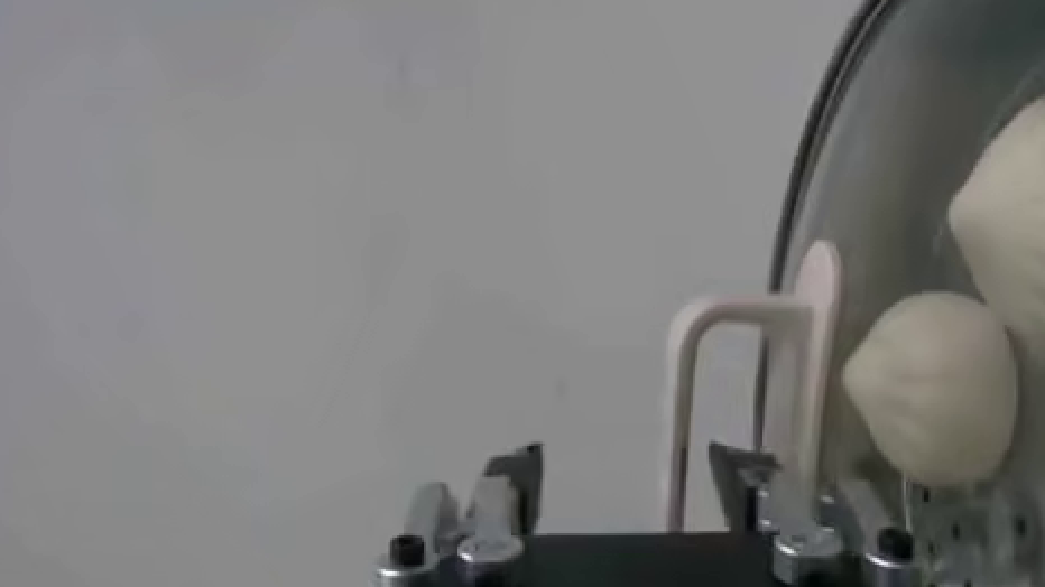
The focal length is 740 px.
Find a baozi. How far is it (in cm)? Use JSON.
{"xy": [929, 370], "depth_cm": 27.3}
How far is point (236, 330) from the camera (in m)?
0.562
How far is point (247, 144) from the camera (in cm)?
54.5
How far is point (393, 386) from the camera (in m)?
0.566
